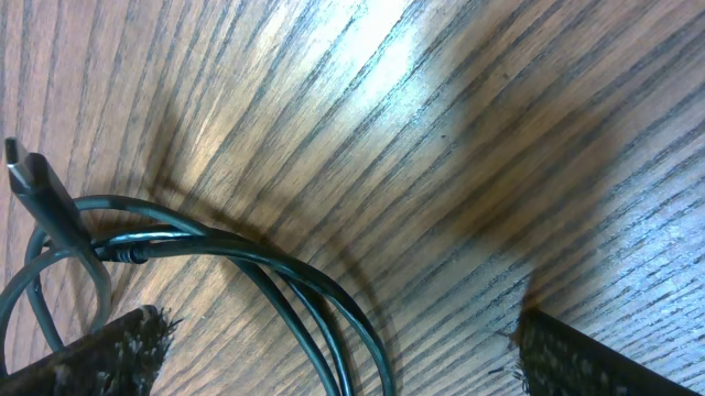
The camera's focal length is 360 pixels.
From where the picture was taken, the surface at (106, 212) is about 12.6 cm away.
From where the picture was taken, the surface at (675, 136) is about 7.0 cm away.
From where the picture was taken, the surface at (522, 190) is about 8.3 cm away.
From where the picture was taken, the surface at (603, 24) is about 6.7 cm away.
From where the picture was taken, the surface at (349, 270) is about 10.5 cm away.
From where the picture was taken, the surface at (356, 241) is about 10.1 cm away.
